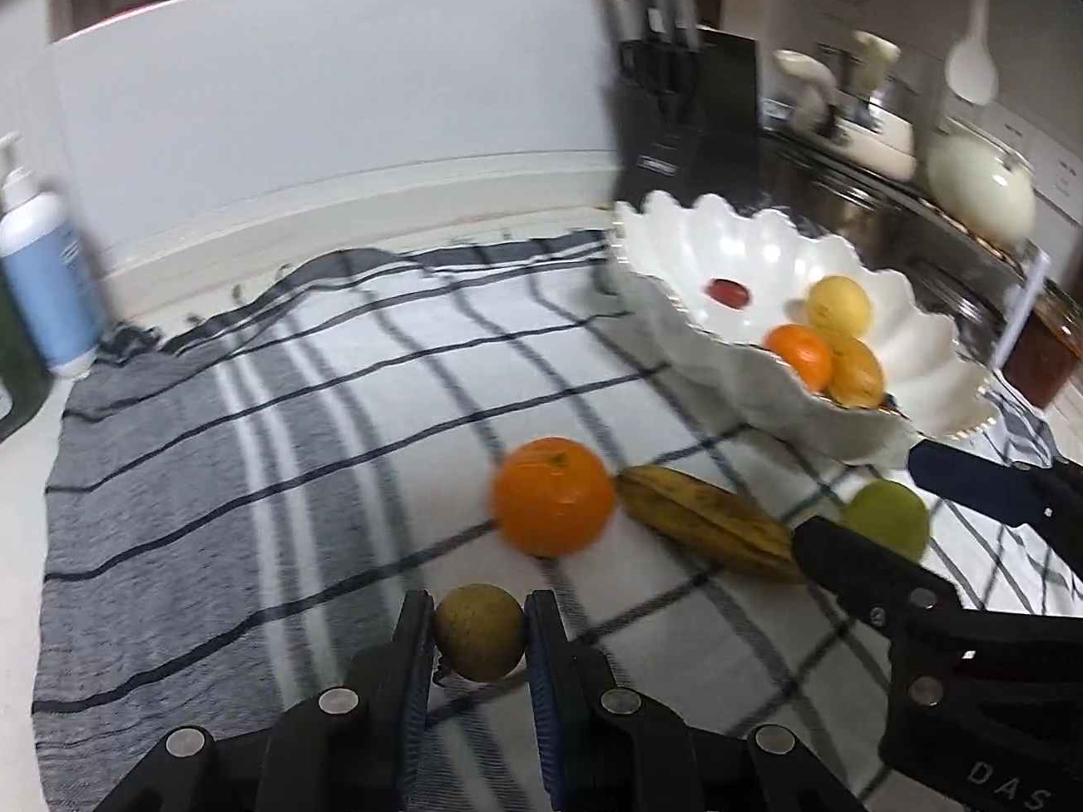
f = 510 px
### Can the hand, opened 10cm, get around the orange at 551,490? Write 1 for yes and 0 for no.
1

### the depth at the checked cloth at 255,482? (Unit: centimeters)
The checked cloth at 255,482 has a depth from the camera of 22.4cm.

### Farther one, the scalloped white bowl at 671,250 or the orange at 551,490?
In this photo, of the scalloped white bowl at 671,250 and the orange at 551,490, the more distant one is the scalloped white bowl.

